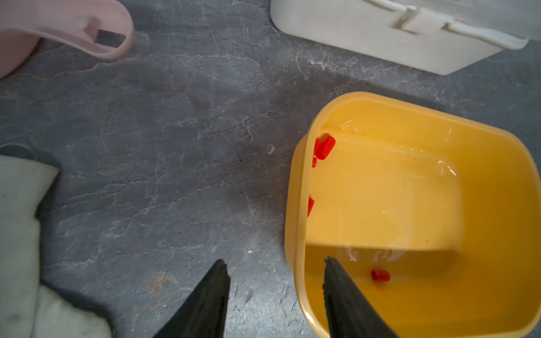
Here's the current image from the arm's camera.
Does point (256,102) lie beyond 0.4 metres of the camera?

No.

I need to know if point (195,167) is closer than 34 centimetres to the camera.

Yes.

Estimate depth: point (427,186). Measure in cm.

22.3 centimetres.

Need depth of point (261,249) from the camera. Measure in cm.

Roughly 17.3 centimetres from the viewpoint.

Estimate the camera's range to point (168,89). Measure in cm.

Depth: 16.7 centimetres.

